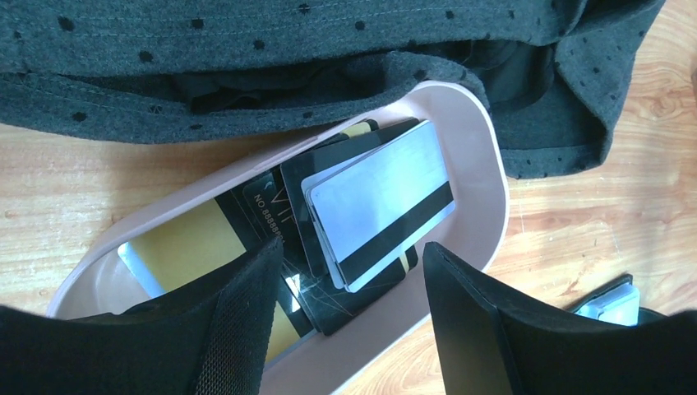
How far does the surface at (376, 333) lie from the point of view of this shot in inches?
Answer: 6.6 inches
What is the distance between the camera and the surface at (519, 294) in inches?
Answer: 3.6 inches
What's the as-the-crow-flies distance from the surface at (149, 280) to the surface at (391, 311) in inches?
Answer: 4.3 inches
